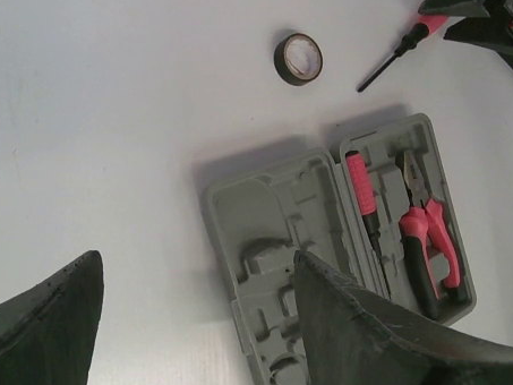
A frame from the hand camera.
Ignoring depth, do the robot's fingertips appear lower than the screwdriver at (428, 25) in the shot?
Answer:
yes
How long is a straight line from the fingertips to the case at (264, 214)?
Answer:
roughly 211 millimetres
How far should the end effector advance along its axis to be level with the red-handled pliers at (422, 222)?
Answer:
roughly 164 millimetres
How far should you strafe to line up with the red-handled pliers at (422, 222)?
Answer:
right by 204 millimetres
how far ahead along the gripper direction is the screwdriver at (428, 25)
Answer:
roughly 333 millimetres
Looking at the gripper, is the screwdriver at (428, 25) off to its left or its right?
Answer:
right
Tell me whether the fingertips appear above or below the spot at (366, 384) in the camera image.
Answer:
above
